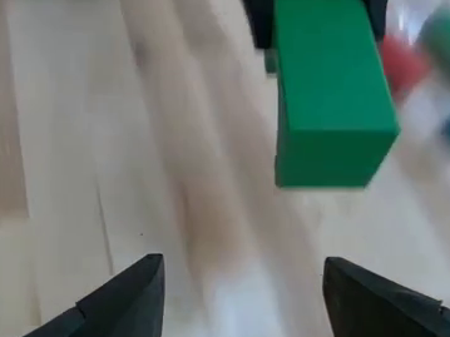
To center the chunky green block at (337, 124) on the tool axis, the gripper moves 23 mm to the right and 37 mm up.
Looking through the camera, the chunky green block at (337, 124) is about 109 mm away.
